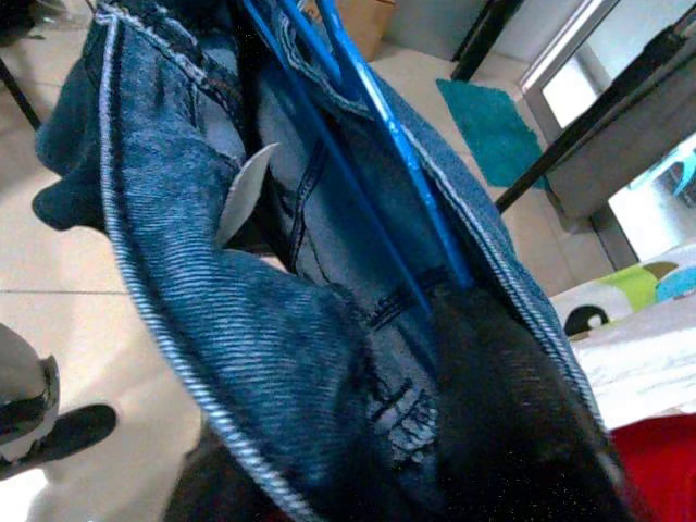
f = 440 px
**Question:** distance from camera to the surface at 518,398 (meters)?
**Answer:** roughly 0.063 m

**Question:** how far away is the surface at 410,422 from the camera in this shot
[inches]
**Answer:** roughly 3.8 in

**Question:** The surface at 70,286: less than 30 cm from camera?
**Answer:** no

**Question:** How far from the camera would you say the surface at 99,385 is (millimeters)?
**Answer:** roughly 763 mm

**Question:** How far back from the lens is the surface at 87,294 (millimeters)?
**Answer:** roughly 821 mm

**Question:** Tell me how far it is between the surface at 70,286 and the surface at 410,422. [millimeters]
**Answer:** roughly 895 mm

